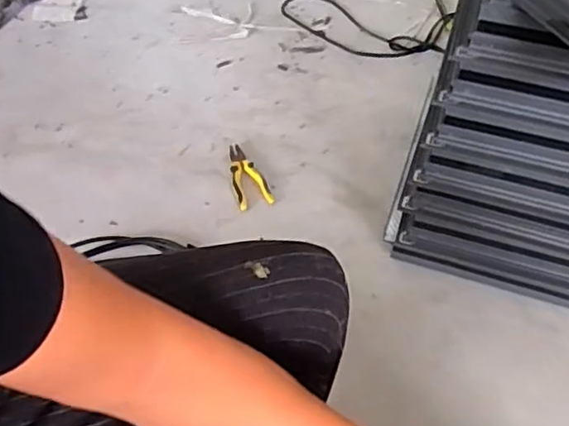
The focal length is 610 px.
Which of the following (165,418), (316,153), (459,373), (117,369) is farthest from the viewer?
(316,153)

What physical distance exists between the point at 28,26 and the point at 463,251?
127.4 centimetres

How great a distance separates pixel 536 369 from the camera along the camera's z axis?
3.389 ft

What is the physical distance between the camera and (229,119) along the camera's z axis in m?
1.459

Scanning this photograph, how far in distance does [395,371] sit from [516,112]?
1.522 ft

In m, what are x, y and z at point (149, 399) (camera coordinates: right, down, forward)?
(-0.082, 0.113, 0.368)

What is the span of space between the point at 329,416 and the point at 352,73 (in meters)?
1.303

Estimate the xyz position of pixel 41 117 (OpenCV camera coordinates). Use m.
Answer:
(-0.580, -0.227, 1.463)

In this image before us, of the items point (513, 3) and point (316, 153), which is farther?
point (316, 153)

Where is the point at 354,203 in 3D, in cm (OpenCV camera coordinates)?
(14.8, -2.1, 128.0)

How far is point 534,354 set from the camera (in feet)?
3.457

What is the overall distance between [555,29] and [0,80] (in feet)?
4.248

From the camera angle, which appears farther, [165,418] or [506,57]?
[506,57]

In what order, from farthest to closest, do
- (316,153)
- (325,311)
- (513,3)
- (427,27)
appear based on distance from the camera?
(427,27) → (316,153) → (513,3) → (325,311)

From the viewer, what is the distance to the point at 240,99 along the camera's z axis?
4.886 feet

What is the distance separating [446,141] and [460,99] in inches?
2.89

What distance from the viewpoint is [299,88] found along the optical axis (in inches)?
60.22

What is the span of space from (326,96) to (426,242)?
0.554 metres

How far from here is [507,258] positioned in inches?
42.52

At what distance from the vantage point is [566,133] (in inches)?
34.26

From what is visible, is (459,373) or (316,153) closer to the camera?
(459,373)

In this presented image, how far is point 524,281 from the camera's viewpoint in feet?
3.620

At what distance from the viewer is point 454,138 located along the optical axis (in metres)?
0.928
